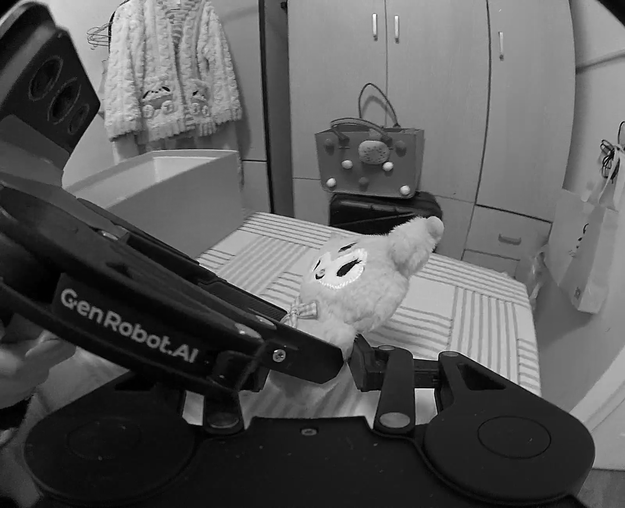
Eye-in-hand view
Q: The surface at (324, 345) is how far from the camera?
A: 10.9 cm
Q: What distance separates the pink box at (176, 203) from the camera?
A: 27.8 cm
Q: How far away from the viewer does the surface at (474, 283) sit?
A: 28.8 cm
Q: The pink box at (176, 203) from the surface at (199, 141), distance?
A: 97.0 cm
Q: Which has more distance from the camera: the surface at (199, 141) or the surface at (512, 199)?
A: The surface at (199, 141)
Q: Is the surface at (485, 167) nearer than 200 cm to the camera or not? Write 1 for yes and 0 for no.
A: 1
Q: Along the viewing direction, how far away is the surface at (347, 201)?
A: 83.3 cm
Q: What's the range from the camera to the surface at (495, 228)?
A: 89.0 cm
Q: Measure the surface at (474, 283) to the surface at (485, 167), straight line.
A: 74.2 cm
